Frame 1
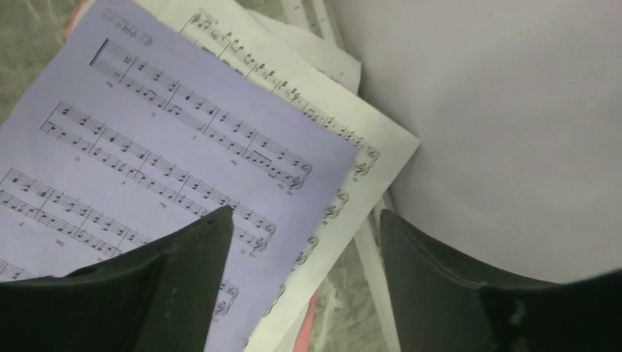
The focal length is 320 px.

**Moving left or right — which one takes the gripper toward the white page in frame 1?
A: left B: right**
A

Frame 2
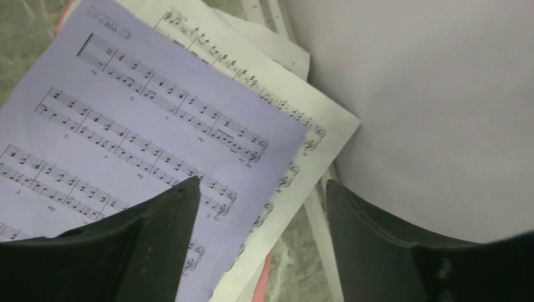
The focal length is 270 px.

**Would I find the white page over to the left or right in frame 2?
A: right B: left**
B

